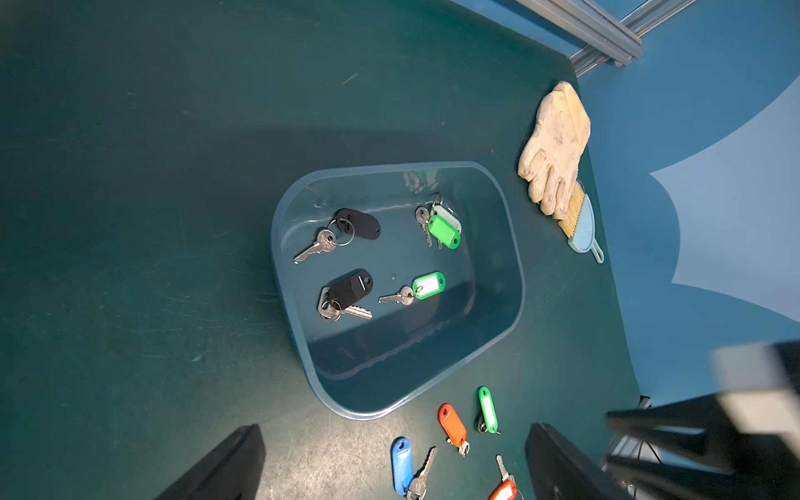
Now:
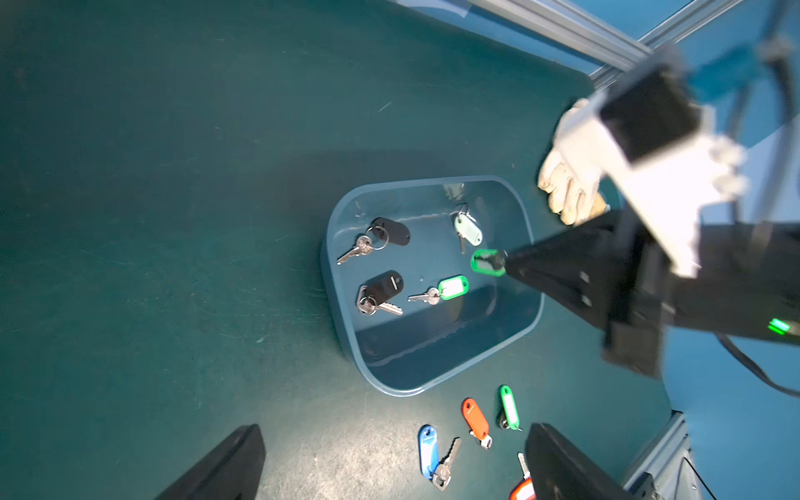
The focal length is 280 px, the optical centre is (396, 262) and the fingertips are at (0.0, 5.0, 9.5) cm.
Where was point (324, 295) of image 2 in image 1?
[277, 300]
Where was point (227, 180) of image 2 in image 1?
[147, 161]
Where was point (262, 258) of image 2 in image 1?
[197, 259]
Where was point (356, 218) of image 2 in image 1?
[316, 209]
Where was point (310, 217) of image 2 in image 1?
[258, 207]
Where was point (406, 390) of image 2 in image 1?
[374, 412]
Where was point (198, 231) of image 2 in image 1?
[108, 226]
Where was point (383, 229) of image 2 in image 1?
[349, 222]
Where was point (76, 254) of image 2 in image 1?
out of view
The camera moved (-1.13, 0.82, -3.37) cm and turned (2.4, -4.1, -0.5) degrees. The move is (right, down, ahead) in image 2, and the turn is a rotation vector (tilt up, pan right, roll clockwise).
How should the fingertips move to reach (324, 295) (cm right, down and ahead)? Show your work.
Match in image 1: (277, 300)
Lens distortion: small
With the camera's turn undone = (277, 300) rotated by (-2.4, 4.1, 0.5) degrees = (299, 310)
Parallax in x = 299 − 324 = -25 px
Pixels from centre = 299 − 396 = -97 px
Depth = (focal length × move right − pixels from centre × move ahead) / parallax = (280 × (-1.13) − (-97) × (-3.37)) / (-25) = (-316.4 − 326.89) / (-25) = -643.29 / (-25) = 25.7 cm
Right of the camera ≈ -6.6 cm
Down from the camera ≈ 2.8 cm
From the fingertips = (right, down, depth) − fingertips = (-6.6, 2.8, 25.7) − (0.0, 5.0, 9.5) = (-6.6, -2.2, 16.2) cm
Between the fingers? no
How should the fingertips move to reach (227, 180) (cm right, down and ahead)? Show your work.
Match in image 1: (147, 161)
Lens distortion: small
With the camera's turn undone = (147, 161) rotated by (-2.4, 4.1, 0.5) degrees = (185, 177)
Parallax in x = 185 − 227 = -42 px
Pixels from centre = 185 − 396 = -211 px
Depth = (focal length × move right − pixels from centre × move ahead) / parallax = (280 × (-1.13) − (-211) × (-3.37)) / (-42) = (-316.4 − 711.07) / (-42) = -1027.47 / (-42) = 24.5 cm
Right of the camera ≈ -14.8 cm
Down from the camera ≈ -6.8 cm
From the fingertips = (right, down, depth) − fingertips = (-14.8, -6.8, 24.5) − (0.0, 5.0, 9.5) = (-14.8, -11.8, 15.0) cm
Between the fingers? no
